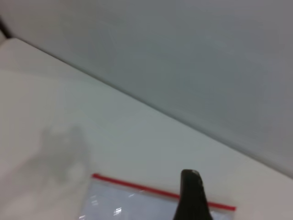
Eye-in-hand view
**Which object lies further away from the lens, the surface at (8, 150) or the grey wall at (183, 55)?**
The surface at (8, 150)

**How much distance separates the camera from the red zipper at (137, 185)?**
0.637 m

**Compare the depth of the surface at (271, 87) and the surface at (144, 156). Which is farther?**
The surface at (144, 156)

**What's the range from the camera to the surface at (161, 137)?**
0.699 m

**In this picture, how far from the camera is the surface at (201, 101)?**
0.591 m

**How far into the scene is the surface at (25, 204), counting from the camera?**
0.650 m

